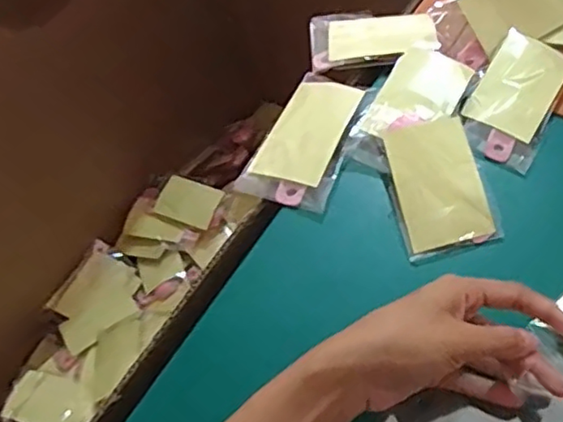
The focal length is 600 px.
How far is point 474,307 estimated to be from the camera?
33.6 cm

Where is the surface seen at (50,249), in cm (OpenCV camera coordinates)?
(-28.4, 4.7, 88.7)

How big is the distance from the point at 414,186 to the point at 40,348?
0.662 meters

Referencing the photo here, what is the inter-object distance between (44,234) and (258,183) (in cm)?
49.4

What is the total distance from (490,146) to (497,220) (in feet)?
0.215

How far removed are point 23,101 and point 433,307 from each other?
0.588m

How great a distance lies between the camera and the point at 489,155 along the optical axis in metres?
0.439

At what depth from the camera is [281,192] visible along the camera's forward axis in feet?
1.475

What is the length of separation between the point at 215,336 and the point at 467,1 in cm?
32.2

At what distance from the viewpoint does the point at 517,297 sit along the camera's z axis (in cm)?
32.9

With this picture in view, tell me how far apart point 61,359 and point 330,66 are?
0.560m

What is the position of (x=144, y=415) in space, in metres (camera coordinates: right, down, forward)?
(-0.074, 0.119, 0.392)

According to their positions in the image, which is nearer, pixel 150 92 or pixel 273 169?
pixel 273 169

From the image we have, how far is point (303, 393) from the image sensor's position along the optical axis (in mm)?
311

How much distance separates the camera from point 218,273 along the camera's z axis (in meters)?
0.429

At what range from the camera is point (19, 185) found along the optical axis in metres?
0.817

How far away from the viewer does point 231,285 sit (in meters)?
0.423

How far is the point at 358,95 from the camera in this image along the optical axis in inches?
18.40

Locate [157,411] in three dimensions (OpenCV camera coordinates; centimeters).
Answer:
(-6.7, 11.7, 39.3)

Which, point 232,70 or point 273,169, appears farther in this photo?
point 232,70
